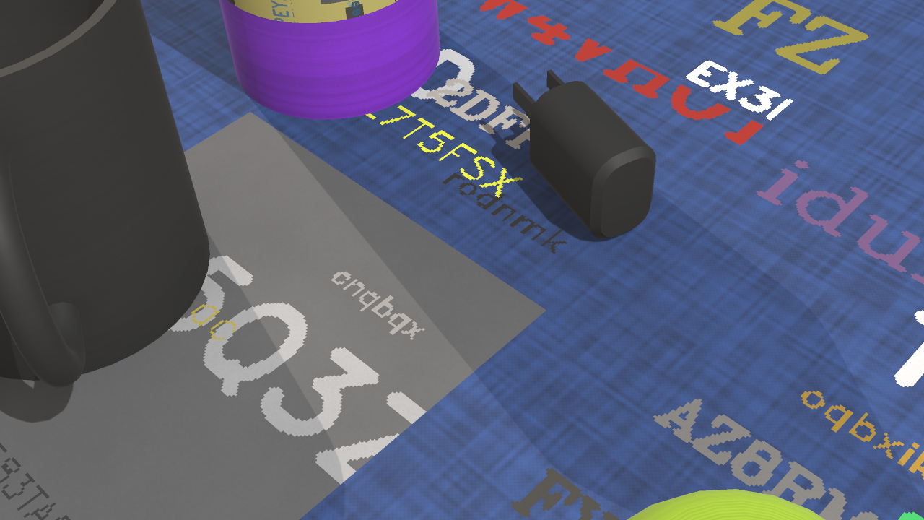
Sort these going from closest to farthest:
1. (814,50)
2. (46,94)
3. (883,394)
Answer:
(46,94)
(883,394)
(814,50)

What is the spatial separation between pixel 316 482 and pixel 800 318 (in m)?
0.144

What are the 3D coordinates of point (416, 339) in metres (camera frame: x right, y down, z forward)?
(-0.013, 0.023, 0.330)

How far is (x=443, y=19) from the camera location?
439 millimetres

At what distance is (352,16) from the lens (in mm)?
372

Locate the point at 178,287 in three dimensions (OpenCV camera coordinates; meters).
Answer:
(-0.082, 0.008, 0.333)

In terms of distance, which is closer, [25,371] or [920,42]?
[25,371]

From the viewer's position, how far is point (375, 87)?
395 millimetres

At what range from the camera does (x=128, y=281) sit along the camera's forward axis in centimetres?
31.4

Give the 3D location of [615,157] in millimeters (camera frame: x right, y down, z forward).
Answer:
(44, -29, 331)

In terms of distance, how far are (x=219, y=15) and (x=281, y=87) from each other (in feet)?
0.234

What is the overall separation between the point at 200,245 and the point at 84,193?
0.196ft

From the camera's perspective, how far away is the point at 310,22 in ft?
1.216

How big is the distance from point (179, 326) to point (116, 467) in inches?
1.93

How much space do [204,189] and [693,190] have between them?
15.8cm

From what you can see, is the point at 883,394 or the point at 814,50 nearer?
the point at 883,394

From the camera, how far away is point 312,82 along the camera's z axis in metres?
0.389

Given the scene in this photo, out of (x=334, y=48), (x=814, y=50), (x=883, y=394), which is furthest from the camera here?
(x=814, y=50)

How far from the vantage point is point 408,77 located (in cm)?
40.2

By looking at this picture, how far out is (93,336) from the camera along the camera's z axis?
0.318 meters

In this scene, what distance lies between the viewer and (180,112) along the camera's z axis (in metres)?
0.406

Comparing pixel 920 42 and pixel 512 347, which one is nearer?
pixel 512 347
